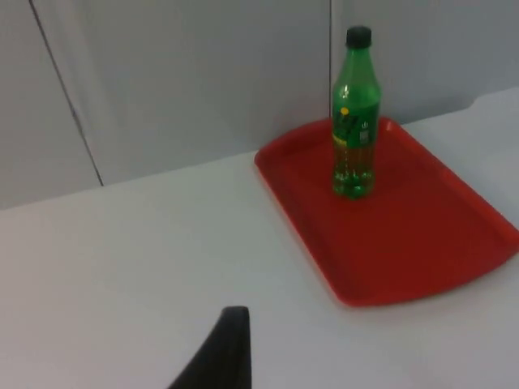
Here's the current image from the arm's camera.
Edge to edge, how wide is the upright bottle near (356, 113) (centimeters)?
5.9 cm

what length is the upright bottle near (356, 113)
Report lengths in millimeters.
239 mm

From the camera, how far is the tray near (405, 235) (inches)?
26.2 in

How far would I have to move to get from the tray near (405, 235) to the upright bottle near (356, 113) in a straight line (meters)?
0.176 m

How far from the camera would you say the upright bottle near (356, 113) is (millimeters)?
631 mm

